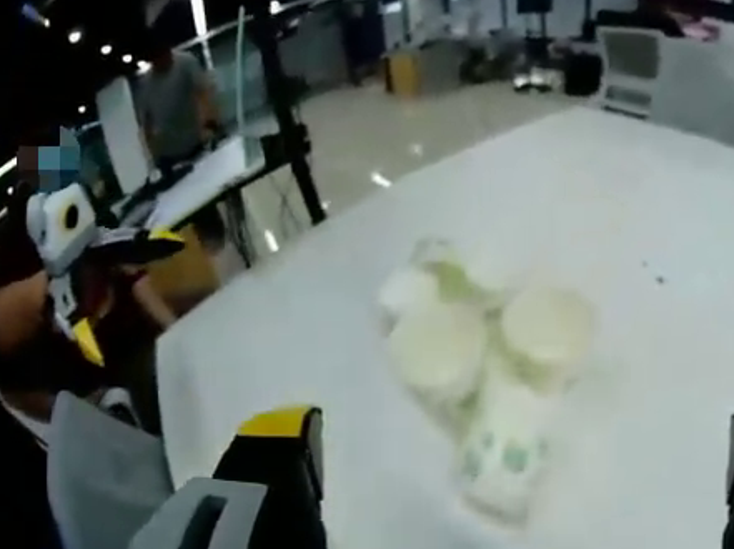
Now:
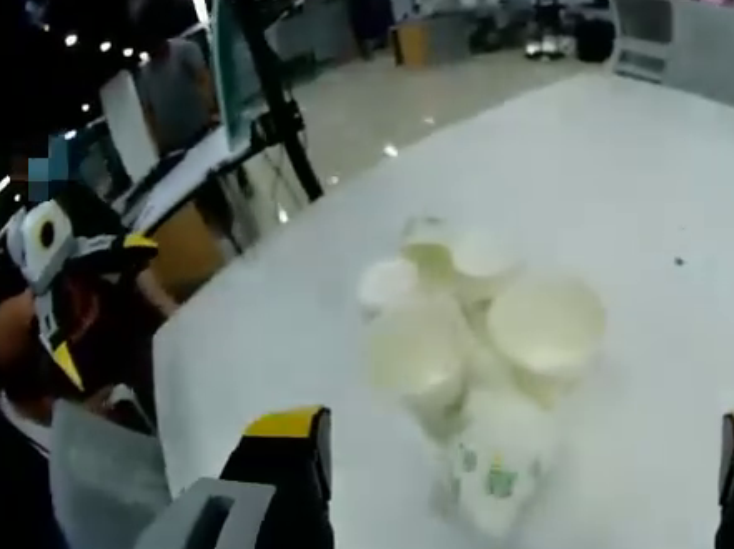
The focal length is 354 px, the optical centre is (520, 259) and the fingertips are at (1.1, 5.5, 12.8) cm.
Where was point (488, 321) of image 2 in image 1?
[501, 325]
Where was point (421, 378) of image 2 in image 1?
[444, 373]
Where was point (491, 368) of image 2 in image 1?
[501, 369]
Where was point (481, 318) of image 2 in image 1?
[495, 324]
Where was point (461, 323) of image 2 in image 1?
[478, 327]
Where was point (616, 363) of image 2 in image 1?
[608, 368]
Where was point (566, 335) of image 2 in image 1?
[568, 339]
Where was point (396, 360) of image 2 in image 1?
[424, 355]
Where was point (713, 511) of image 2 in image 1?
[720, 511]
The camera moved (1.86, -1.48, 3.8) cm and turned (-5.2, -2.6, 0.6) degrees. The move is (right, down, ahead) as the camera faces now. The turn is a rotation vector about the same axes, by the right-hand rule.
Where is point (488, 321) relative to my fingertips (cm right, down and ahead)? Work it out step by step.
In image 1: (501, 325)
Lens distortion: small
Without the rotation = (501, 325) rotated by (5.2, 2.6, -0.6) degrees = (518, 292)
Shift in x = 518 - 488 = 30 px
Pixels from centre = 518 - 520 = -2 px
Depth = (focal length × move right - pixels from centre × move ahead) / shift = (354 × 1.86 - (-2) × 3.8) / 30 = (658.44 - (-7.6)) / 30 = 666.04 / 30 = 22.2 cm
Right of the camera = (x - centre x) × depth / focal length = (488 - 520) × 22.2 / 354 = -2.0 cm
Down from the camera = (y - centre y) × depth / focal length = (321 - 259) × 22.2 / 354 = 3.9 cm
Offset = (right, down, depth) - fingertips = (-2.0, 3.9, 22.2) - (1.1, 5.5, 12.8) = (-3.1, -1.6, 9.4) cm
Would the fingertips close on that exact spot? no
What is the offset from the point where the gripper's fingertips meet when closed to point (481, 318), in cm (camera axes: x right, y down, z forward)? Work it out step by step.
In image 1: (495, 324)
Lens distortion: small
Without the rotation = (495, 324) rotated by (5.2, 2.6, -0.6) degrees = (512, 291)
Shift in x = 512 - 481 = 31 px
Pixels from centre = 512 - 520 = -8 px
Depth = (focal length × move right - pixels from centre × move ahead) / shift = (354 × 1.86 - (-8) × 3.8) / 31 = (658.44 - (-30.4)) / 31 = 688.84 / 31 = 22.2 cm
Right of the camera = (x - centre x) × depth / focal length = (481 - 520) × 22.2 / 354 = -2.4 cm
Down from the camera = (y - centre y) × depth / focal length = (318 - 259) × 22.2 / 354 = 3.7 cm
Offset = (right, down, depth) - fingertips = (-2.4, 3.7, 22.2) - (1.1, 5.5, 12.8) = (-3.5, -1.8, 9.4) cm
Would the fingertips close on that exact spot? no
